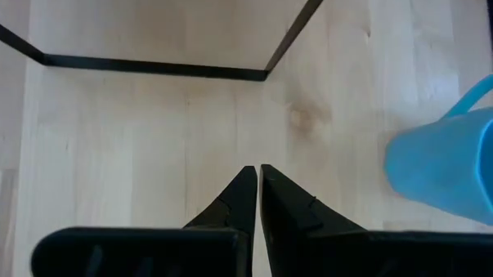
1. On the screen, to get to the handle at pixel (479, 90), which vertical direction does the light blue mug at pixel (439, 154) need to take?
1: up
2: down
1
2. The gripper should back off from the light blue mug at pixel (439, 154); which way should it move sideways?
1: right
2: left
2
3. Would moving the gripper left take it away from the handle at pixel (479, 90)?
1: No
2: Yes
2
